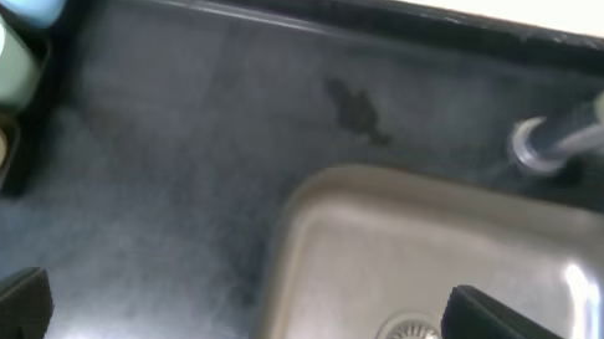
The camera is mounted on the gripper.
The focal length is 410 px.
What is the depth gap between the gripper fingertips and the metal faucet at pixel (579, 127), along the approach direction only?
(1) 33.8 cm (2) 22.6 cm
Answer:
(2) 22.6 cm
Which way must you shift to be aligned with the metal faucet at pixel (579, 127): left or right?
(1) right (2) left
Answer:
(1) right
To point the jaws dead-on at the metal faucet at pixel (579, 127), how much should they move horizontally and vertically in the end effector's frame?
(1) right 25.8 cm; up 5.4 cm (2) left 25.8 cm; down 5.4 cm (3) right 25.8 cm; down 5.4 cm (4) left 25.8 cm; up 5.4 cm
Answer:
(3) right 25.8 cm; down 5.4 cm
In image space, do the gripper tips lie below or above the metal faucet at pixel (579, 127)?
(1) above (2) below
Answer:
(2) below
